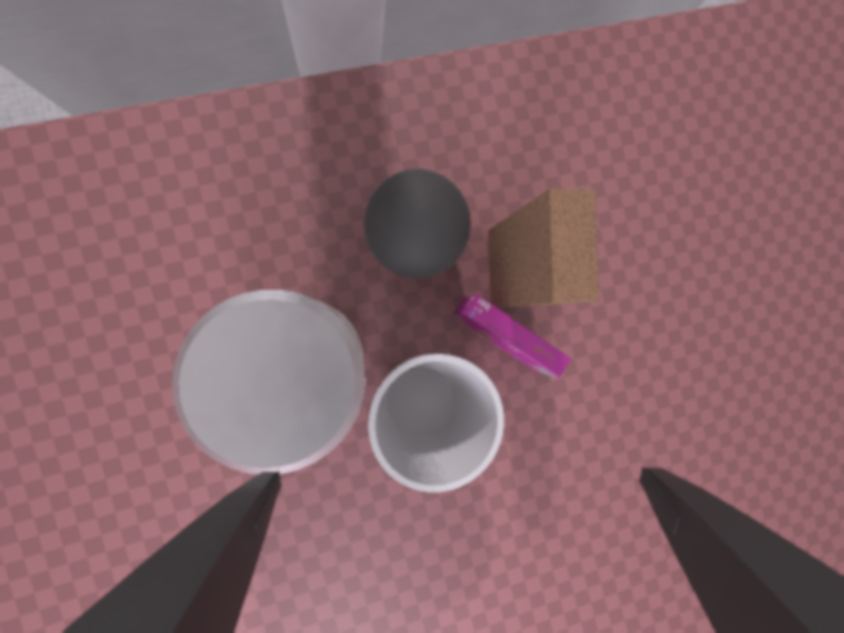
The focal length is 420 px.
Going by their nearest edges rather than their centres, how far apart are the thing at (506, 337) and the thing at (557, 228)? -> 0.2 in
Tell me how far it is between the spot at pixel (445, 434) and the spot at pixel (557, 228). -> 5.9 in
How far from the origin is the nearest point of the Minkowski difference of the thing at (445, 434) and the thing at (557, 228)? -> 1.7 in
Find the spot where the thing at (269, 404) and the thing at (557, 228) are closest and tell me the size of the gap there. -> 3.6 in
